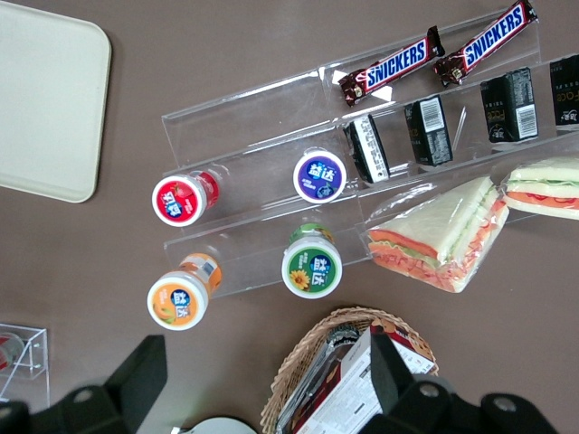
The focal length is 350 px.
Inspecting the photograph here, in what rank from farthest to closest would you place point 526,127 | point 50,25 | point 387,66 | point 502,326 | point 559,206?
point 502,326
point 50,25
point 387,66
point 526,127
point 559,206

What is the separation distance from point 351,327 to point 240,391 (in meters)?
0.248

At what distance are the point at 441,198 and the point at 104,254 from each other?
1.673 feet

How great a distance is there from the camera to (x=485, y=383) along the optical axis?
58.0 centimetres

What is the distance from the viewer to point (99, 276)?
0.572 metres

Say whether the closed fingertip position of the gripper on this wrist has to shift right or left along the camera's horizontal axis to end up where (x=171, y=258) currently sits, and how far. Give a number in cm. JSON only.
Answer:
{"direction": "left", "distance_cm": 13.3}

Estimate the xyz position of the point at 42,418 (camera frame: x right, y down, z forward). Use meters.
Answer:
(-0.069, 0.055, 0.095)

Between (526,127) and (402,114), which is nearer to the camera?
(526,127)

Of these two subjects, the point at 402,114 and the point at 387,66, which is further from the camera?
the point at 402,114

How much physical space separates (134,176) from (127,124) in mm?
79

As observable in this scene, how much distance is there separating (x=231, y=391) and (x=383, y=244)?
420mm

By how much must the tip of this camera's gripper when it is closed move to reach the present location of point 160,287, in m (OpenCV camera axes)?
(-0.114, 0.012, 0.169)

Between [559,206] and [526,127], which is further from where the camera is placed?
[526,127]

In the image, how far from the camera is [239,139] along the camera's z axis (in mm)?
517

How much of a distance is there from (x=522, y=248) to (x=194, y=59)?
0.565 meters

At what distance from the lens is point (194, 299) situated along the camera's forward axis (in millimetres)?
325

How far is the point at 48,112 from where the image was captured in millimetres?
519

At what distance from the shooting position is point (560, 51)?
0.471m

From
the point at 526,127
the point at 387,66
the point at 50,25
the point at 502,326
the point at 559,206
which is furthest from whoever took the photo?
the point at 502,326

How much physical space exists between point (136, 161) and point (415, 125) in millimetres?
404

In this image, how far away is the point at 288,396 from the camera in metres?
0.561

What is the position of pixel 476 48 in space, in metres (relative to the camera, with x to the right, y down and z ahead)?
(0.234, -0.217, 0.441)

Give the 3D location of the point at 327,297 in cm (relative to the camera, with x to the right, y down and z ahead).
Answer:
(5.4, 12.8, 56.2)

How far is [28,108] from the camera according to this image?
20.46 inches

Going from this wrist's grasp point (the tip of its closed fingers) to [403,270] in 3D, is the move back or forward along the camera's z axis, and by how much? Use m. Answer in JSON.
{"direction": "forward", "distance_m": 0.198}

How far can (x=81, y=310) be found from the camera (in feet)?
1.923

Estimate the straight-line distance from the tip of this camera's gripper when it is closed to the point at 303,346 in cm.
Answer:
39.2
